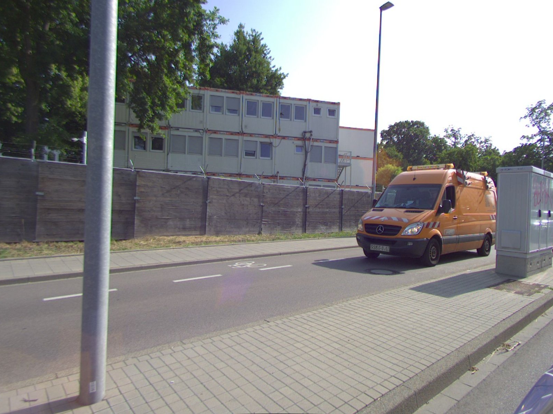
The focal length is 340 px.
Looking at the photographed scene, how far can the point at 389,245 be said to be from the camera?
8.55 meters

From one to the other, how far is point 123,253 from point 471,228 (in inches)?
375

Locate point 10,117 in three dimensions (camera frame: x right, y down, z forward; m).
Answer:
(-18.72, -6.08, 24.33)

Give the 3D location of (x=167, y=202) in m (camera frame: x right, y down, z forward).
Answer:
(-3.55, -0.14, 11.21)

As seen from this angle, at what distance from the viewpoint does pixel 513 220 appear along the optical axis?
7.02m

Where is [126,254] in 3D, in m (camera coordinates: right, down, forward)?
(-3.71, 1.12, 8.54)

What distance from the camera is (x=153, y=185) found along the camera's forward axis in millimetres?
10907

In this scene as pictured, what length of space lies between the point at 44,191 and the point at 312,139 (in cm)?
1870

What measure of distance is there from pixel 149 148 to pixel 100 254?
21545 millimetres

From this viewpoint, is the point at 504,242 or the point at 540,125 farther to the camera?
the point at 540,125

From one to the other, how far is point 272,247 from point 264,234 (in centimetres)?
273

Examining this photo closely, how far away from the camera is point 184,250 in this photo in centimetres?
939

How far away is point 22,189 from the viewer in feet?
28.8

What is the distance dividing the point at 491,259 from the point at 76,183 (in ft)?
38.6

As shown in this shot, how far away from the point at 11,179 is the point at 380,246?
9.41 meters

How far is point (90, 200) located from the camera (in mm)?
9768

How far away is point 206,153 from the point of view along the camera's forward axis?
23.4 m

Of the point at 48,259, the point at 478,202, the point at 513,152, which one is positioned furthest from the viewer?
the point at 513,152

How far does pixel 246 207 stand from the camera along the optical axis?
13.3 m

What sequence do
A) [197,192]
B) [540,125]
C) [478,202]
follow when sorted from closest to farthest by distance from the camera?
[478,202] < [197,192] < [540,125]

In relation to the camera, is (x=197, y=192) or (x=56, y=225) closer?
(x=56, y=225)

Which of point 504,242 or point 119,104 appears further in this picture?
point 504,242

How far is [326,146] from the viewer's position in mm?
25407
